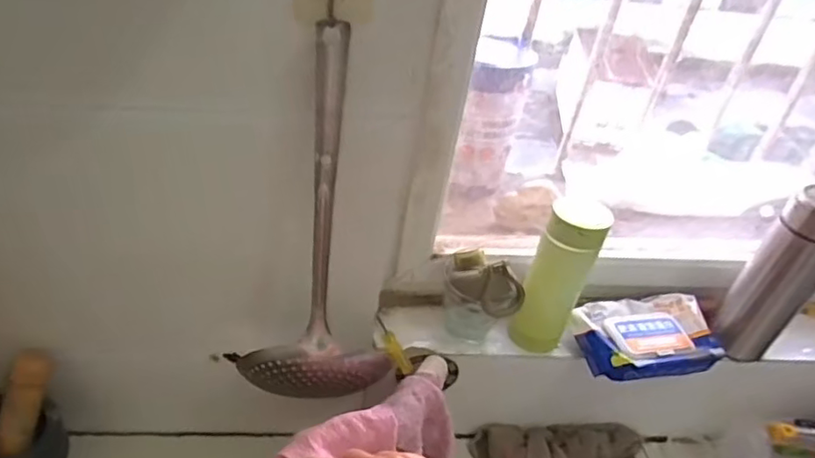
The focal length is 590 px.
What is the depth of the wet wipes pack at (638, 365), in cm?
71.8
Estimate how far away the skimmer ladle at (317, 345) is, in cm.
54.2
